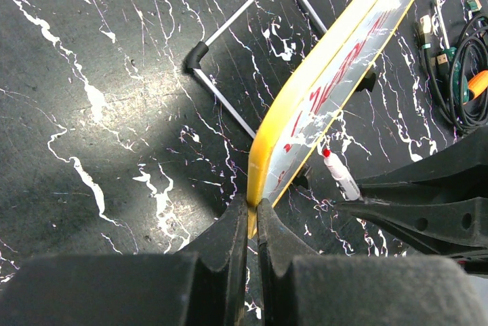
Input: If a zoomed-in crop is centered on the white marker at pixel [348, 187] and I want it on the thin metal rod at pixel [198, 71] instead, which way do I slide the crop, right or left?
Output: left
Input: If the frame were rotated by two half-turns, where would the white marker at pixel [348, 187] sit relative to the thin metal rod at pixel [198, 71], right or left?
Output: right
